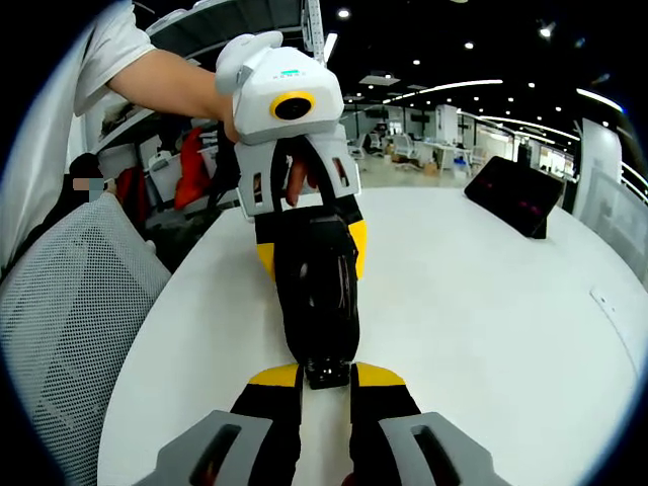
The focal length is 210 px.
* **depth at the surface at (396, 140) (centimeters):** 421.7
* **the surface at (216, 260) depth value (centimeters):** 25.7
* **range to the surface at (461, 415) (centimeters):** 8.4
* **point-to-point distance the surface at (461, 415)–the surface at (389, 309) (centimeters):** 10.4
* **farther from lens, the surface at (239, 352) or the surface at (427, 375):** surface at (239, 352)
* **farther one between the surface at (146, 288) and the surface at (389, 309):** surface at (146, 288)
